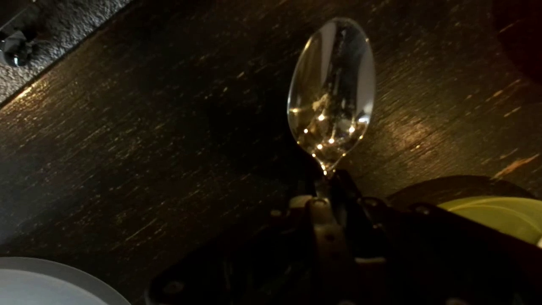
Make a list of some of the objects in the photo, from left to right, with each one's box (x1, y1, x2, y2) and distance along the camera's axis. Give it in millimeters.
white plate: [0, 257, 130, 305]; 186 mm
yellow-green bowl: [439, 197, 542, 244]; 208 mm

